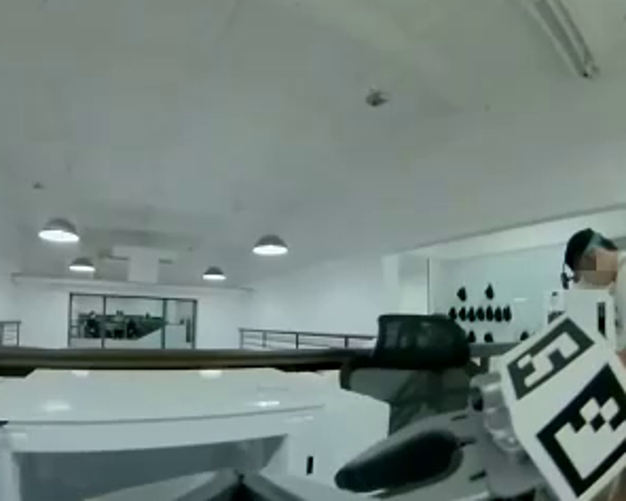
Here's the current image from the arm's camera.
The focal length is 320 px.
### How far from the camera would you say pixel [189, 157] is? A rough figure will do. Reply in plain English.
It's 14 ft away.

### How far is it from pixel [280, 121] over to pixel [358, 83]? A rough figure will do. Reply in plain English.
I'd say 3 ft.

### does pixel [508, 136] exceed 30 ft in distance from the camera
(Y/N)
N.

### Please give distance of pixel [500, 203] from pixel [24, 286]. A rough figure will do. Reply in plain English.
roughly 27 ft

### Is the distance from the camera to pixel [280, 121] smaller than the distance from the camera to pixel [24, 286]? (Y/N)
Y.

